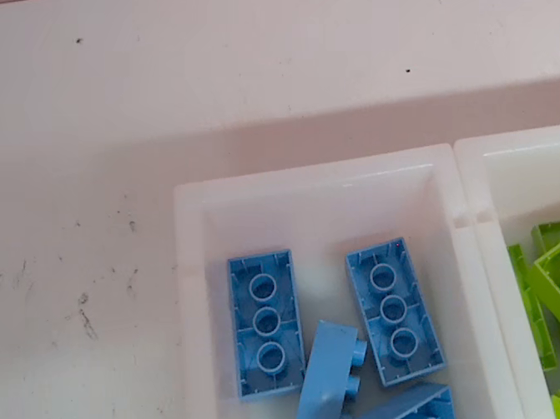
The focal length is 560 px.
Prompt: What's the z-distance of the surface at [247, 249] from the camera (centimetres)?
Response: 28.1 cm

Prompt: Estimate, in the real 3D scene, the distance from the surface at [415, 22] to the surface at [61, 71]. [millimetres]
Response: 225 mm

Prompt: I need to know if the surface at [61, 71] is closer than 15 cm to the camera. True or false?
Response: false

